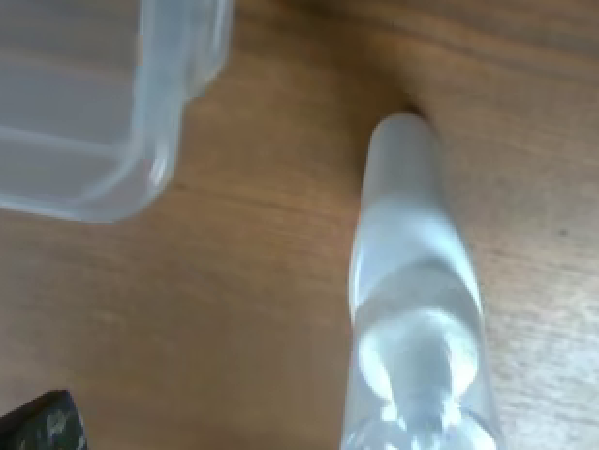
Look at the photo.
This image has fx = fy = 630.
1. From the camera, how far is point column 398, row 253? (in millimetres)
142 mm
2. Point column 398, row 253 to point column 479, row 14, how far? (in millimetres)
111 mm
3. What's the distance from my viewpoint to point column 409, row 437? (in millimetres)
114 mm
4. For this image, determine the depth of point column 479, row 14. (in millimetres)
209 mm
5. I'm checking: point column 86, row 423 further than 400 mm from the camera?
no
